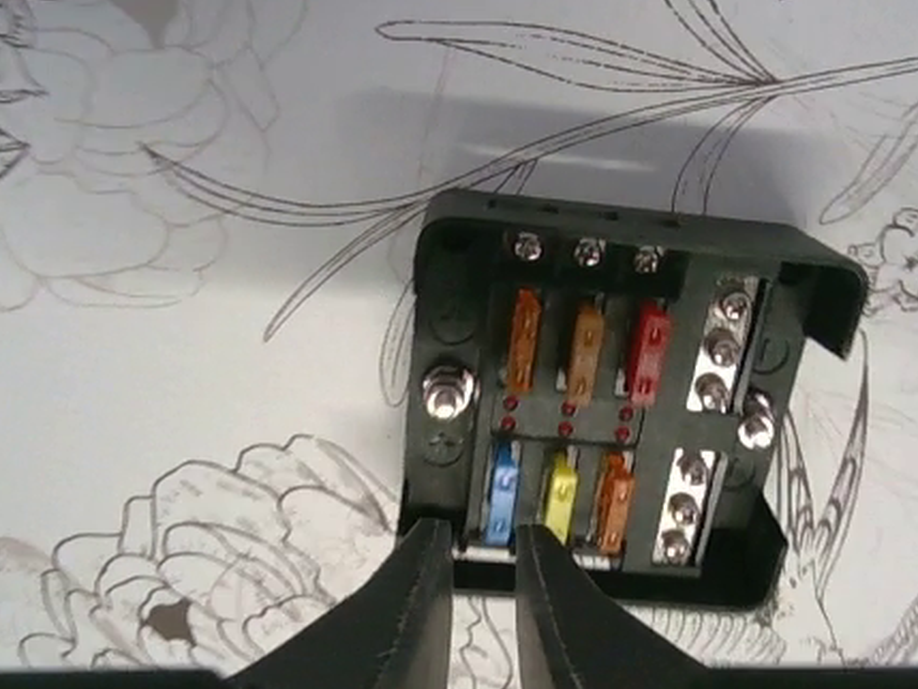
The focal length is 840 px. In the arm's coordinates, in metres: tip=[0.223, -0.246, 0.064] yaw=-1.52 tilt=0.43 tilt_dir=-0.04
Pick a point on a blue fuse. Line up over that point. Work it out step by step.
Blue fuse: pixel (506, 471)
Going straight down, the gripper lands at: (456, 442)
Gap right in the image: about 0.011 m
Gap up in the image: about -0.004 m
Image right, in the arm's axes = (cos(yaw), sin(yaw)) = (cos(-1.52), sin(-1.52)) = (0.051, -0.999)
Image up, in the arm's axes = (-sin(yaw), cos(yaw)) = (0.999, 0.051)
Move = gap right * image right + gap up * image up = 0.011 * (0.051, -0.999) + (-0.004) * (0.999, 0.051) = (-0.003, -0.011) m
Goal = tip + move = (0.223, -0.246) + (-0.003, -0.011) = (0.220, -0.257) m
Distance to move = sqrt((-0.003)^2 + (-0.011)^2) = 0.011 m
Already lined up (within 0.02 m)? 0.011 < 0.02, so yes
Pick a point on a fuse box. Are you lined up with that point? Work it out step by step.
Fuse box: pixel (606, 360)
Going straight down, the gripper lands at: (456, 442)
Gap right in the image: about 0.032 m
Gap up in the image: about 0.019 m
Image right, in the arm's axes = (cos(yaw), sin(yaw)) = (cos(-1.52), sin(-1.52)) = (0.051, -0.999)
Image up, in the arm's axes = (-sin(yaw), cos(yaw)) = (0.999, 0.051)
Move = gap right * image right + gap up * image up = 0.032 * (0.051, -0.999) + 0.019 * (0.999, 0.051) = (0.021, -0.031) m
Goal = tip + move = (0.223, -0.246) + (0.021, -0.031) = (0.244, -0.277) m
Distance to move = sqrt(0.021^2 + (-0.031)^2) = 0.037 m
Lined up (within 0.02 m)? 0.037 >= 0.02, so no
